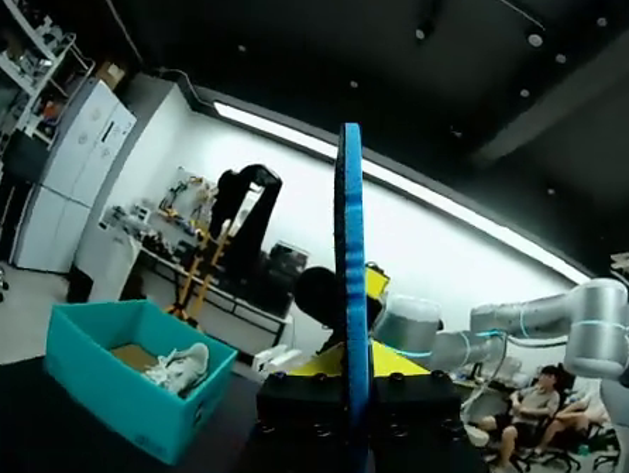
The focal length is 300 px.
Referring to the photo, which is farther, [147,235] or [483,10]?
[147,235]

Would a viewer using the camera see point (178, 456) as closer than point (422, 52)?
Yes

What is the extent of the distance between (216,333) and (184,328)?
2.619m

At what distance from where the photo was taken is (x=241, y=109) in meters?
3.023

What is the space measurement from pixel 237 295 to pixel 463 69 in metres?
2.933

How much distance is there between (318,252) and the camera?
3243mm

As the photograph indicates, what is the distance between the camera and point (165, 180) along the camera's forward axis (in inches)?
132.03

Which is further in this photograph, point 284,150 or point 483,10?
point 284,150

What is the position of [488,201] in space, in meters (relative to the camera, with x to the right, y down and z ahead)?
(2.043, -0.418, 3.074)

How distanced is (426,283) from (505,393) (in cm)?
162.1

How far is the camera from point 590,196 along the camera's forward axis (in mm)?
2494

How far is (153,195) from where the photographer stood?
10.826 ft

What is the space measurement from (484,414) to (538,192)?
283.8 centimetres

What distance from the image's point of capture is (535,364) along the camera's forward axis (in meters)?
3.058

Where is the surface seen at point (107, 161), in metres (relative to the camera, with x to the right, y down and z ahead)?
(-2.262, -0.765, 2.572)

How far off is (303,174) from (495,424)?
336.9cm

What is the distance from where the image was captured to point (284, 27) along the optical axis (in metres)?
2.486

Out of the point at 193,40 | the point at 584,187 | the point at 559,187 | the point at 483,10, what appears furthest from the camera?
the point at 193,40

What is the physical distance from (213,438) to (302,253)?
7.991 feet

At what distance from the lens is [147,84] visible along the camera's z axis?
290.5 centimetres

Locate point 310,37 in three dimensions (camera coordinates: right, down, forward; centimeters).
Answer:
(-10.8, -198.5, 251.7)

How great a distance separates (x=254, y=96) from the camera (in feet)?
10.475

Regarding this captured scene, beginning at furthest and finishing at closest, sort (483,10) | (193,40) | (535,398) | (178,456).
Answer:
(193,40), (535,398), (483,10), (178,456)
